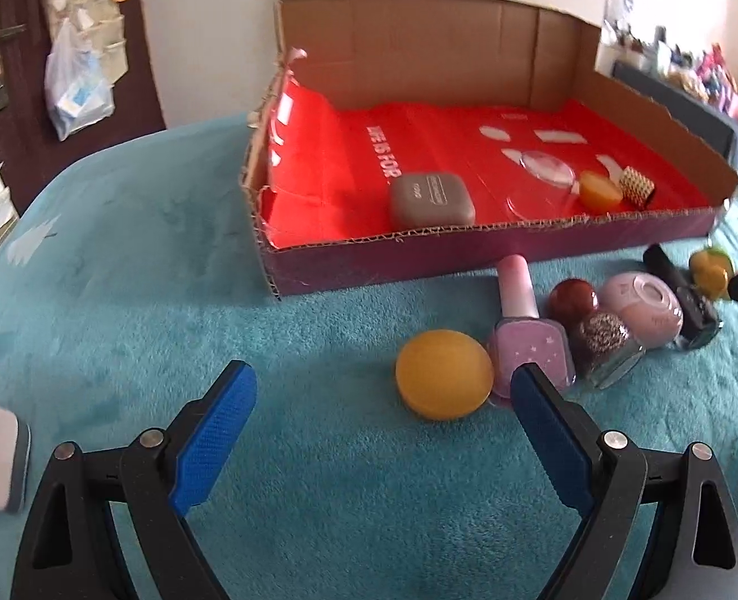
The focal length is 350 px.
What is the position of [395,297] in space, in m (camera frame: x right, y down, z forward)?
(0.013, -0.001, 0.171)

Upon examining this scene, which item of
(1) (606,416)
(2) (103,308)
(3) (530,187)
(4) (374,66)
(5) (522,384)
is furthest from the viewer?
(4) (374,66)

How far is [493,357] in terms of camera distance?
0.132 m

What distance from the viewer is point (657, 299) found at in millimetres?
132

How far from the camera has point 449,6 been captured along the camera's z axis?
0.823 ft

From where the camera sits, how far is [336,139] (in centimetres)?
27.0

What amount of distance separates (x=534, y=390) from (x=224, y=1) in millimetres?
1326

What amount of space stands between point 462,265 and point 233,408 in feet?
0.414

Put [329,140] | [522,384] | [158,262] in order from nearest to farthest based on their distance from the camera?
[522,384] < [158,262] < [329,140]

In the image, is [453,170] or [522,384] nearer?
[522,384]

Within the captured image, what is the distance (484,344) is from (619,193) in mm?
173

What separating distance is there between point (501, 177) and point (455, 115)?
0.136m

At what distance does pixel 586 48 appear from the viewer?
0.889 feet

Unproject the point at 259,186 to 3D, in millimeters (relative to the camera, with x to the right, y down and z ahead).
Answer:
(-46, -47, 135)

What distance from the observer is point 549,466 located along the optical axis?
78 mm

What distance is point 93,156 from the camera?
1.153ft

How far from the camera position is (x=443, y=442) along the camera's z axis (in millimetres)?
122

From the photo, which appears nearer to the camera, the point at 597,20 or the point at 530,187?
the point at 530,187

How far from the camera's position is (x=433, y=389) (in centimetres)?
12.0

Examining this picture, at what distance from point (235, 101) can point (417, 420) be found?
1.318m

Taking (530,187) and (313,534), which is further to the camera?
(530,187)

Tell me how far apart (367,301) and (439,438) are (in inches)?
2.93

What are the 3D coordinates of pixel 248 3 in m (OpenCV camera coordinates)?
(-0.417, -0.966, 0.781)
